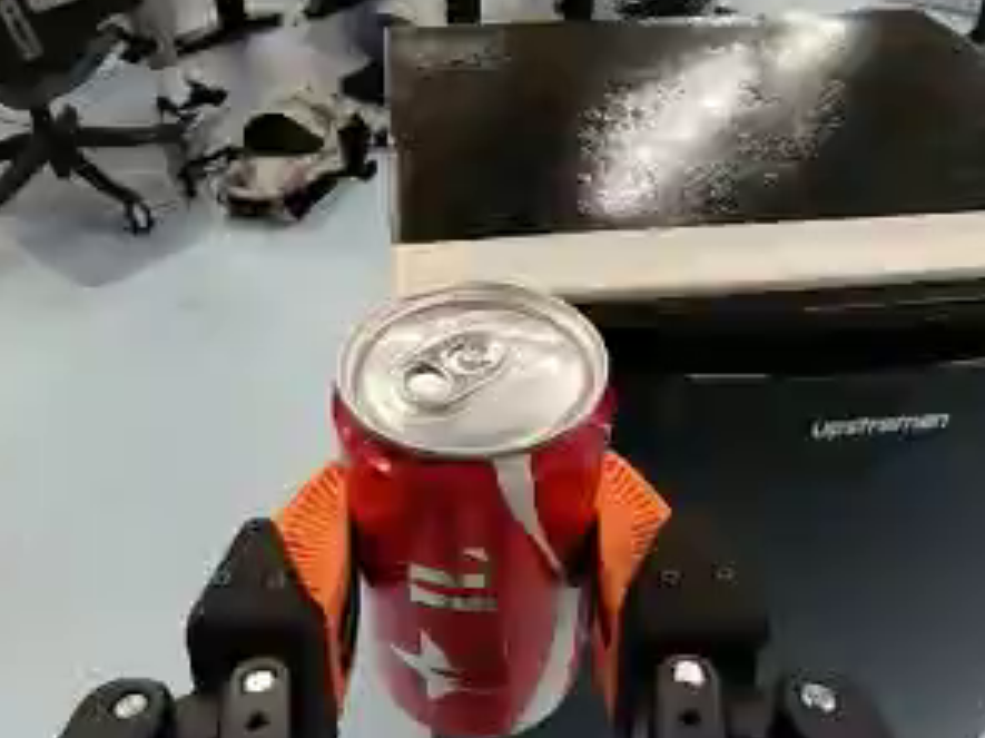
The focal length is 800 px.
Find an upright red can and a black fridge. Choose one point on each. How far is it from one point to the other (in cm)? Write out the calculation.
Upright red can: pixel (472, 522), depth ≈ 15.6 cm
Black fridge: pixel (813, 522), depth ≈ 44.2 cm
Offset in the image plane ≈ 19.6 cm
Depth offset = 44.2 - 15.6 = 28.6 cm
Total distance = √(offset in the image plane² + depth offset²) = √(19.6² + 28.6²) = 34.7 cm
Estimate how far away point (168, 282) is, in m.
1.780
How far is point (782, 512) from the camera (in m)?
0.435
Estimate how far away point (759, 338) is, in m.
0.381
